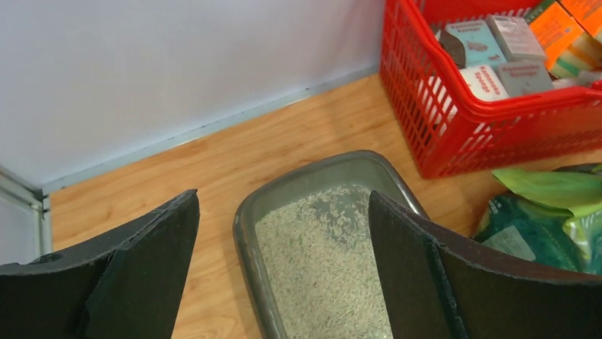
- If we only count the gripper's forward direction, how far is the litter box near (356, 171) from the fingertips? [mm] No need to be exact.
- about 228 mm
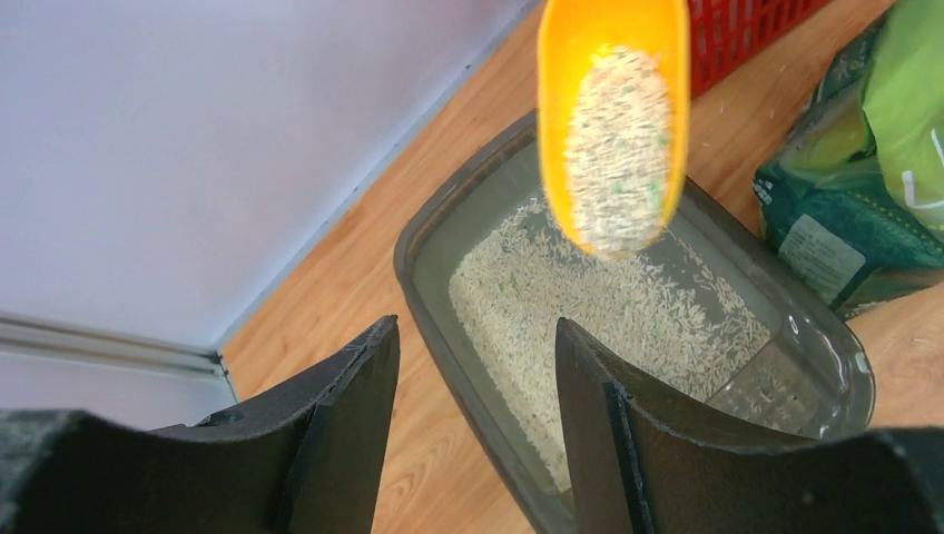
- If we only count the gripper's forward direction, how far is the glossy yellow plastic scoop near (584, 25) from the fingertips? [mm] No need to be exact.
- about 124 mm
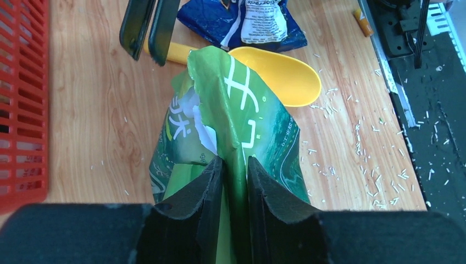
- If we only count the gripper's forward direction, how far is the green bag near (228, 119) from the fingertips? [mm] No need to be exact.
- about 9 mm
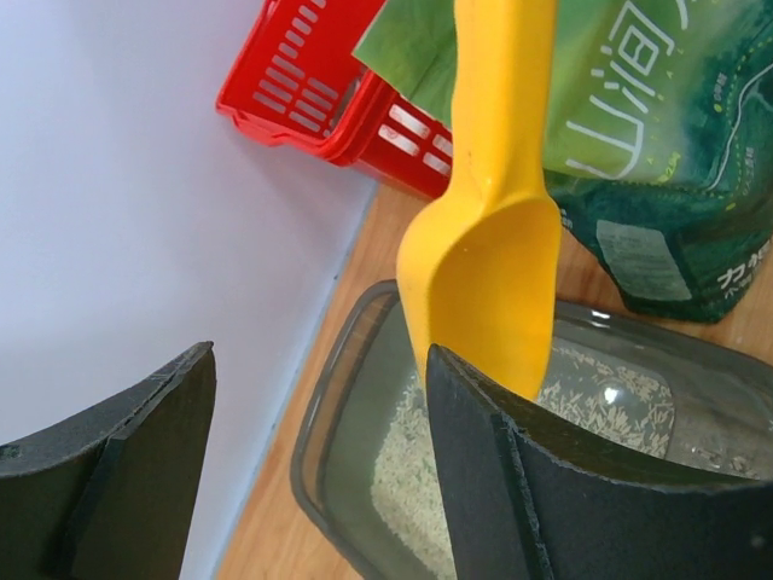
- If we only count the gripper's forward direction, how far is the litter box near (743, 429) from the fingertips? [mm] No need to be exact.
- about 32 mm
